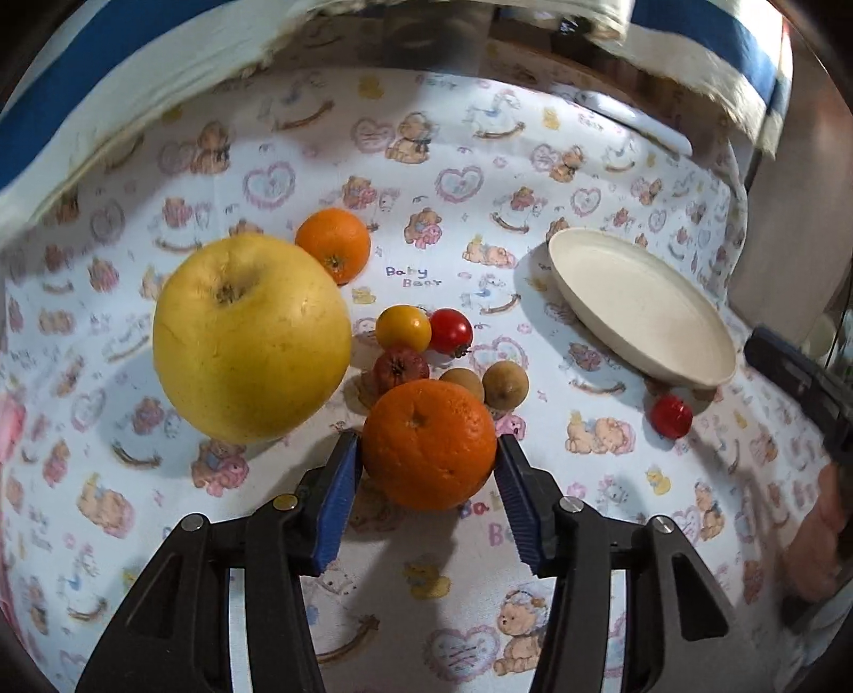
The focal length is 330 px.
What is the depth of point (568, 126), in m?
0.190
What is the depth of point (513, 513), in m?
0.089
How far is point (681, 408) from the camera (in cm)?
14.8
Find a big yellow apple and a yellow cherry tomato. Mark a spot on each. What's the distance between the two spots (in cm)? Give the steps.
Big yellow apple: pixel (250, 335), depth: about 8.9 cm
Yellow cherry tomato: pixel (403, 328), depth: about 16.1 cm
Difference across the image: about 4.3 cm
Depth difference = 16.1 - 8.9 = 7.2 cm
Distance = sqrt(difference across the image^2 + depth difference^2) = sqrt(4.3^2 + 7.2^2) = 8.4 cm
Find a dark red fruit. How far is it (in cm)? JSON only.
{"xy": [400, 367], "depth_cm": 14.6}
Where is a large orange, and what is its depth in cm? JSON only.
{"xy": [429, 442], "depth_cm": 10.2}
